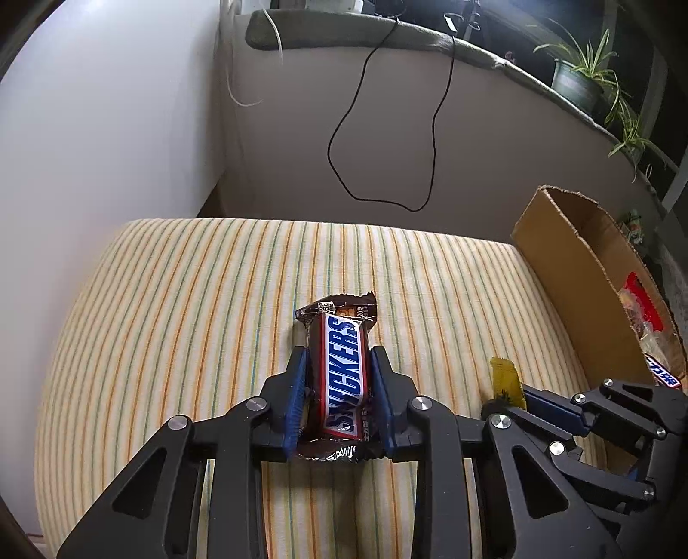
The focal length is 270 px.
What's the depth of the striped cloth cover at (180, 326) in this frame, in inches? 5.0 inches
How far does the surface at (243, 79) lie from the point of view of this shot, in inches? 12.4 inches
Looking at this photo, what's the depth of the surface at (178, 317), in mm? 129 millimetres
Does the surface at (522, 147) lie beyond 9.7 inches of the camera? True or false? true
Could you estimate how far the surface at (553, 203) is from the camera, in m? 0.155 metres
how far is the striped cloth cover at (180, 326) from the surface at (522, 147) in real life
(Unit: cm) 62.6 centimetres
